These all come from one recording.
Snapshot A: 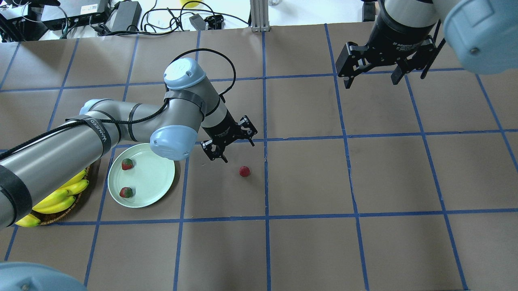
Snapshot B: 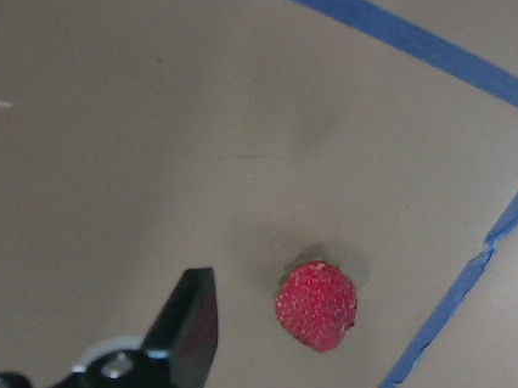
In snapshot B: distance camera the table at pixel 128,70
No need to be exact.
About 18 cm.
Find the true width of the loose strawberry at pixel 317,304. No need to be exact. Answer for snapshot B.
About 3 cm.
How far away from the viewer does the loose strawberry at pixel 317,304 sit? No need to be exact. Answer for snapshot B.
About 21 cm.
